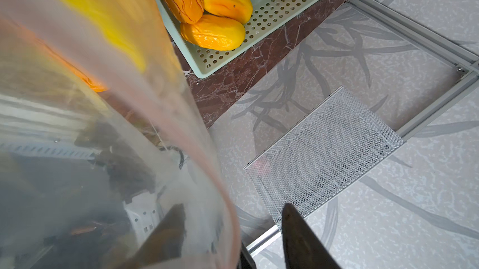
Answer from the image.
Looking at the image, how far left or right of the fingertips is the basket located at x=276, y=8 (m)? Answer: 0.095 to the right
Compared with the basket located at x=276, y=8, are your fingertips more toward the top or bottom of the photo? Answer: bottom
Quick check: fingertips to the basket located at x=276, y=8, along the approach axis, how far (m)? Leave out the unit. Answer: 0.379
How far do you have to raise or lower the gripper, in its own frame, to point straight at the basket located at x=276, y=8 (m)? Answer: 0.082 up
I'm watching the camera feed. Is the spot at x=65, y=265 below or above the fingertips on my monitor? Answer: below
